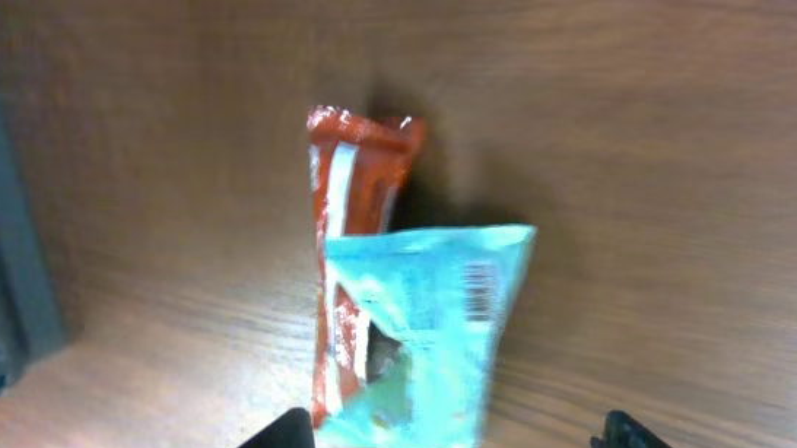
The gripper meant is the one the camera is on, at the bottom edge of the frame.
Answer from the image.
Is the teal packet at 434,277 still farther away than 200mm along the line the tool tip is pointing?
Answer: no
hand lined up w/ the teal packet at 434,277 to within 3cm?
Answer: yes
